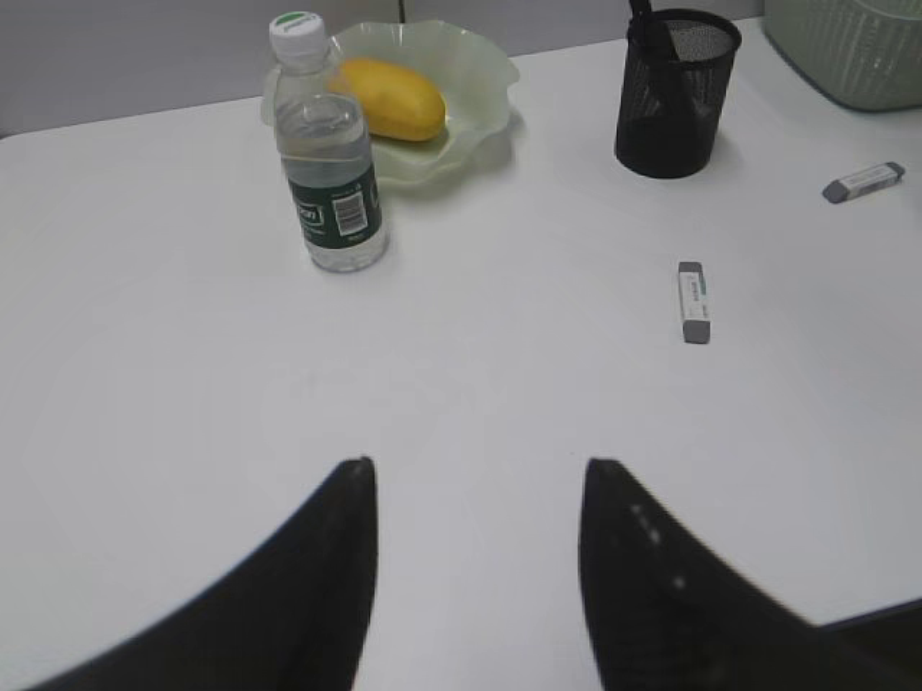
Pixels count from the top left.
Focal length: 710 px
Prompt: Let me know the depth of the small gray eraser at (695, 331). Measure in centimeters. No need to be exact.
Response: 45 centimeters.

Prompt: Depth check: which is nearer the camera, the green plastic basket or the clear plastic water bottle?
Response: The clear plastic water bottle.

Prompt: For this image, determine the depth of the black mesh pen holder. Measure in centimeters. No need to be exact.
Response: 54 centimeters.

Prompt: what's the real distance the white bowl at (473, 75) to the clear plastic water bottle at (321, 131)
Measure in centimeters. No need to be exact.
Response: 26 centimeters.

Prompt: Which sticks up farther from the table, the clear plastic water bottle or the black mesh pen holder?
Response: The clear plastic water bottle.

